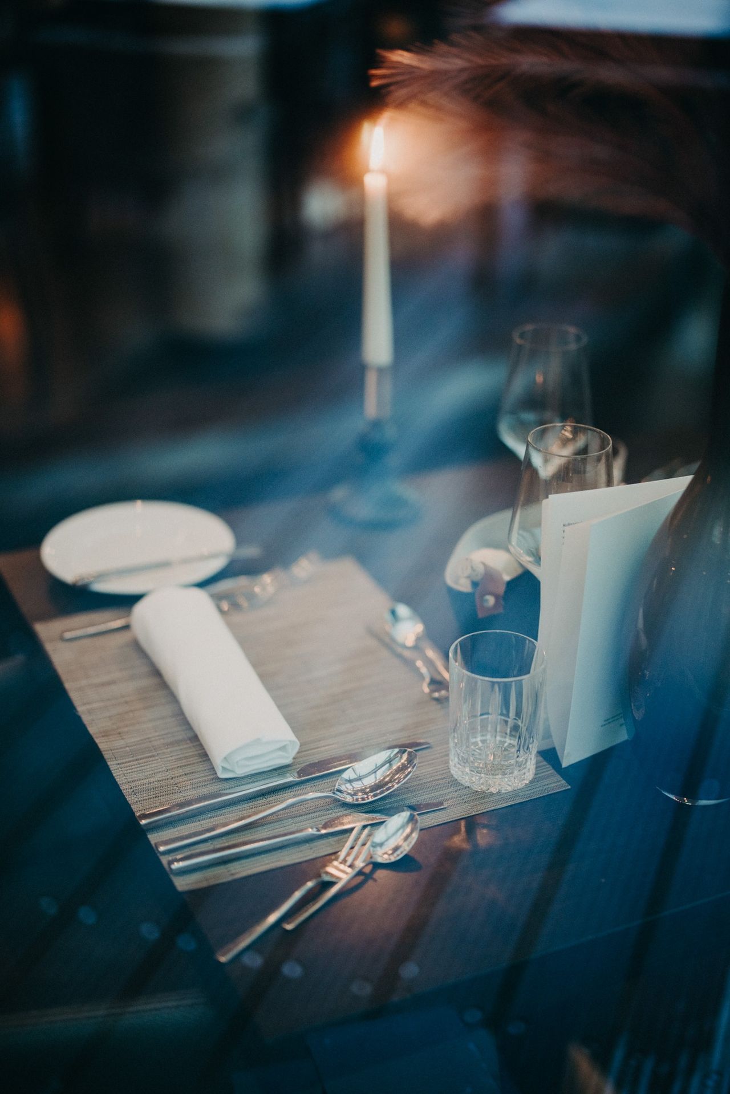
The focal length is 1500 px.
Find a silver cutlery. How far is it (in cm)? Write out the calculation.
Position in the image: (264, 787)
Edges: (139, 822), (426, 741)
Size in pixels = √((426 − 139)² + (822 − 741)²) = 298 px
Actual size ≈ 20.4 cm
Distance from the camera = focal length × actual size / size in pixels = 1500 × 20.4 / 298 = 102.7 cm
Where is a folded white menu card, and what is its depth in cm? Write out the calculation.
Position in the image: (593, 605)
Edges: (565, 765), (611, 487)
Size in pixels = √((611 − 565)² + (765 − 487)²) = 282 px
Actual size ≈ 19.6 cm
Distance from the camera = focal length × actual size / size in pixels = 1500 × 19.6 / 282 = 104.3 cm
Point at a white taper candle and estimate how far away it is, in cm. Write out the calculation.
Position in the image: (376, 261)
Edges: (376, 126), (376, 366)
Size in pixels = 366 − 126 = 240 px
Actual size ≈ 22.3 cm
Distance from the camera = focal length × actual size / size in pixels = 1500 × 22.3 / 240 = 139.4 cm
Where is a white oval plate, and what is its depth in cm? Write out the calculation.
Position in the image: (137, 545)
Edges: (40, 549), (233, 539)
Size in pixels = √((233 − 40)² + (549 − 539)²) = 193 px
Actual size ≈ 17.9 cm
Distance from the camera = focal length × actual size / size in pixels = 1500 × 17.9 / 193 = 139.1 cm
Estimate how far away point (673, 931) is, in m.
0.97
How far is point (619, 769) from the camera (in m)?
1.07
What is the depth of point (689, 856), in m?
1.00
